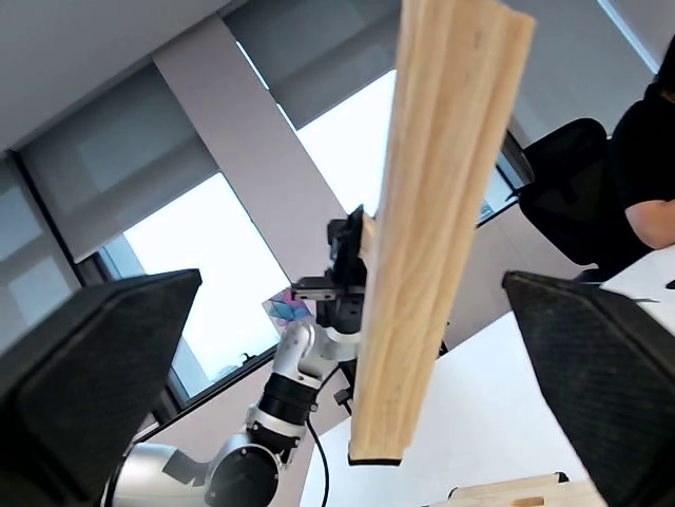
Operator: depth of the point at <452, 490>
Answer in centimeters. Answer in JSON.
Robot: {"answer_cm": 37.9}
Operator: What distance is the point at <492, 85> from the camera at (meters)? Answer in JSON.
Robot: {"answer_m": 0.077}
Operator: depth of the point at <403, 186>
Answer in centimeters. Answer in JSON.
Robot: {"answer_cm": 8.7}
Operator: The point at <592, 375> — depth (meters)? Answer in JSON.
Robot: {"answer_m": 0.059}
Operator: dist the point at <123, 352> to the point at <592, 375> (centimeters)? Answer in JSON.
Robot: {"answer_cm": 8.9}
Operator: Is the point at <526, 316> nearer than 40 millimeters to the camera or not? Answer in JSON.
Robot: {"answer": false}
